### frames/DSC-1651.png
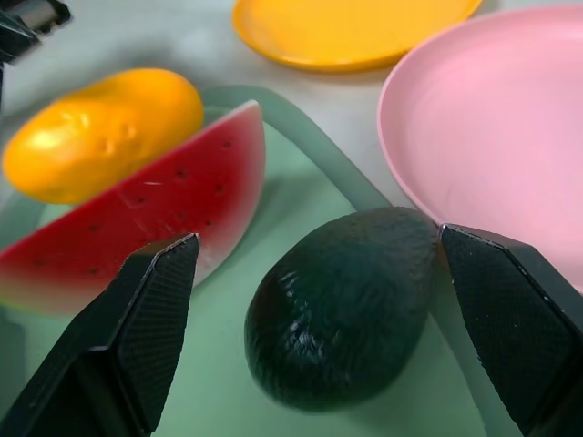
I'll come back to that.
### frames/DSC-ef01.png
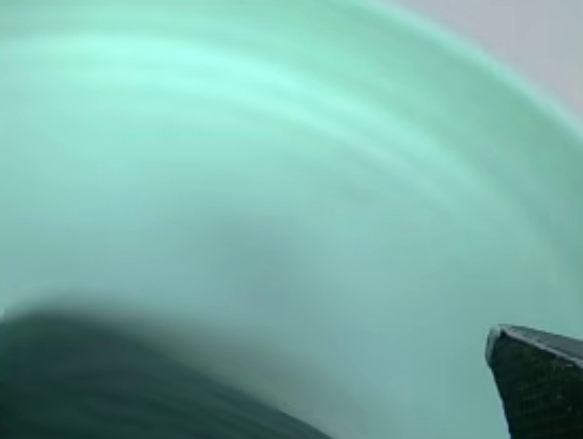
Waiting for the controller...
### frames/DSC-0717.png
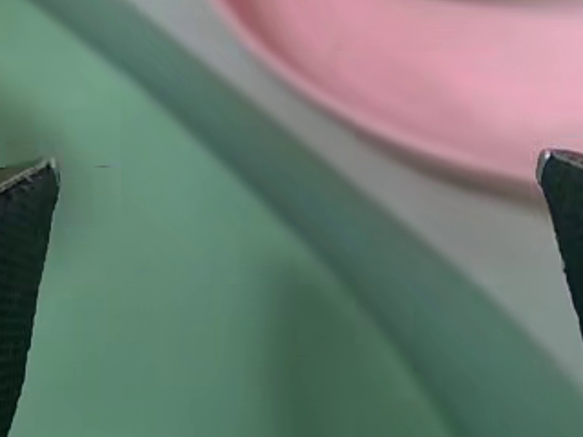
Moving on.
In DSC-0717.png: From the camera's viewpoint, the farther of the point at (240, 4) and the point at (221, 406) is the point at (240, 4).
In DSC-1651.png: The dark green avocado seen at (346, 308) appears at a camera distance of 9.5 cm.
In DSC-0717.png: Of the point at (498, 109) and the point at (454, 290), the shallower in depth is the point at (454, 290).
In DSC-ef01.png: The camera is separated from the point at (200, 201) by 16.3 cm.
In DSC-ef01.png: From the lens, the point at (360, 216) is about 16.7 cm away.
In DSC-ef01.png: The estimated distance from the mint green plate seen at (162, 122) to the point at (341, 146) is 3.5 cm.
